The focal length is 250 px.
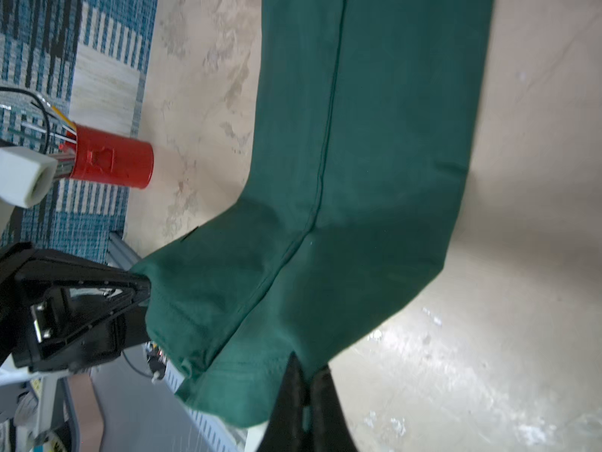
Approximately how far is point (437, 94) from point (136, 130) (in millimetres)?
667

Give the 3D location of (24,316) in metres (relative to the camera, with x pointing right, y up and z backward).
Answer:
(-0.190, -0.058, -0.179)

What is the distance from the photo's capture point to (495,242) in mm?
172

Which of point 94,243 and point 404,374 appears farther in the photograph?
point 94,243

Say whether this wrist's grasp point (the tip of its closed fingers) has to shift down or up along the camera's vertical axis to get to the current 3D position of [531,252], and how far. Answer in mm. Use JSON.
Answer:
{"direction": "up", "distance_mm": 33}

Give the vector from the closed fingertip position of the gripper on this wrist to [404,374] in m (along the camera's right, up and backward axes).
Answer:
(0.084, -0.064, -0.111)

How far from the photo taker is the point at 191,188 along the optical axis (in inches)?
16.26

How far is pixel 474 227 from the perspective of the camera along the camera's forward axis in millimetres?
179

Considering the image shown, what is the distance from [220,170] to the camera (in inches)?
14.42

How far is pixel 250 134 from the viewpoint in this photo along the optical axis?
32.8 centimetres

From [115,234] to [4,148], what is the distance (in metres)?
0.528

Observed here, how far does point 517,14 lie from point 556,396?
0.757 ft

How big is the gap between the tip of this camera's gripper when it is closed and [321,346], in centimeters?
1.1

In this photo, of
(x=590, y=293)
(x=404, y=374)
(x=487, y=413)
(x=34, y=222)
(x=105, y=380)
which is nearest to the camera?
(x=590, y=293)

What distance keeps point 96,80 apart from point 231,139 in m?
0.417

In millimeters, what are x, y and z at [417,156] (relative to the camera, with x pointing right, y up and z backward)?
(93, 52, -199)

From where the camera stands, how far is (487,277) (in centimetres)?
17.4

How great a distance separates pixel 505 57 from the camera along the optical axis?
170 millimetres

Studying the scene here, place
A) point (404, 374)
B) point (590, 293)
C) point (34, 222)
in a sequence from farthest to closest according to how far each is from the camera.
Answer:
point (34, 222) → point (404, 374) → point (590, 293)

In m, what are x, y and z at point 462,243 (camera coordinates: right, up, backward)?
(0.118, -0.012, -0.183)

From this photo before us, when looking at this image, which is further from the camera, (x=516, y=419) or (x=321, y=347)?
(x=516, y=419)

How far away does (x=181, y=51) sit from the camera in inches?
17.63

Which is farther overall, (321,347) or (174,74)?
(174,74)

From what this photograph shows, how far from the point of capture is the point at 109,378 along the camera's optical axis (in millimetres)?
582

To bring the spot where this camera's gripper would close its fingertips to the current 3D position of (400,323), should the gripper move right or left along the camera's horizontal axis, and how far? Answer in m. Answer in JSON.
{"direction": "right", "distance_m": 0.081}

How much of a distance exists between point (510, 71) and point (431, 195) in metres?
0.090

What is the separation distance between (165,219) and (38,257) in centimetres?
27.5
